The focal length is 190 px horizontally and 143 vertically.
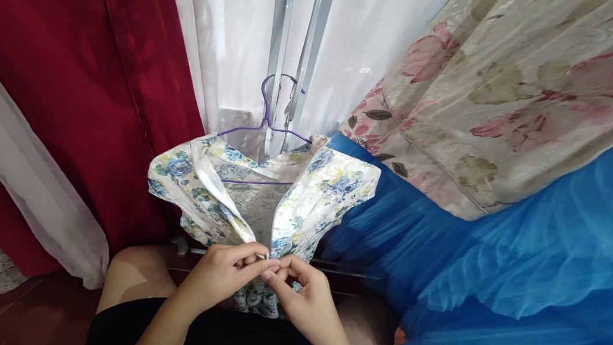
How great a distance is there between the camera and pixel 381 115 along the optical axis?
18.44 inches

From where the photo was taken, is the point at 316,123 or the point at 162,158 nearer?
the point at 162,158

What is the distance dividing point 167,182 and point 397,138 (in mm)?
454

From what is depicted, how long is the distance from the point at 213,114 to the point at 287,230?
480mm

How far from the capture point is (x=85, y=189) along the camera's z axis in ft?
0.934

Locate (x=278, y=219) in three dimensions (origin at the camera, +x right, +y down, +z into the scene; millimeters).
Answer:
(-41, 90, 266)

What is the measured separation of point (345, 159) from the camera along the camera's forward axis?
0.323 meters

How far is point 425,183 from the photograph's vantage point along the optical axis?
0.361m

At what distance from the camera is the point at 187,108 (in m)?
0.428

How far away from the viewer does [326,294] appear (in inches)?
9.73

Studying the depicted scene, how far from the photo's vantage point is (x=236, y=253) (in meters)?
0.221

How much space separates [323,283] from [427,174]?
0.920 ft

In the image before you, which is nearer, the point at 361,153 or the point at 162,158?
the point at 162,158

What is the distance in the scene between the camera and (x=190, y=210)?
1.005ft

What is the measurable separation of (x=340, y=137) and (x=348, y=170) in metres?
0.230

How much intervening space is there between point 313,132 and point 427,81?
0.291 m

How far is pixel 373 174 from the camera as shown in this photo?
34.7 centimetres

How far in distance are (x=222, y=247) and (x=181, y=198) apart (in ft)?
0.494

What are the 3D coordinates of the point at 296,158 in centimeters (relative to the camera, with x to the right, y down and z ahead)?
(-2.0, -3.4, 33.6)

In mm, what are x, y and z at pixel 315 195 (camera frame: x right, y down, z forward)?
(12, 47, 294)
